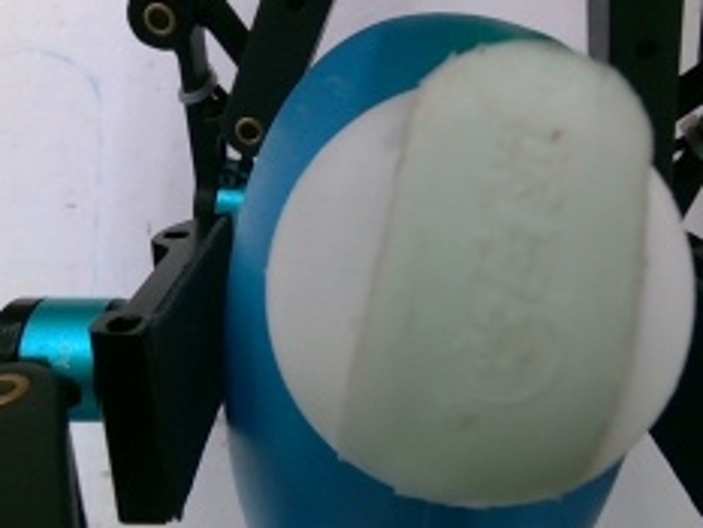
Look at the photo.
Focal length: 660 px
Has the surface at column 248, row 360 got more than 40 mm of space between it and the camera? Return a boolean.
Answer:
true
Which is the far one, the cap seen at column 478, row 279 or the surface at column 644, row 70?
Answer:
the surface at column 644, row 70
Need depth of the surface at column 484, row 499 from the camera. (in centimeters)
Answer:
6.5 cm
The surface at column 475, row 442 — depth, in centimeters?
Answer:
6.3 cm
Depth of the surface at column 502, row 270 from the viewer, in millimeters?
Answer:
60 mm
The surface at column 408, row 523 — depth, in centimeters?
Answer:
8.0 cm
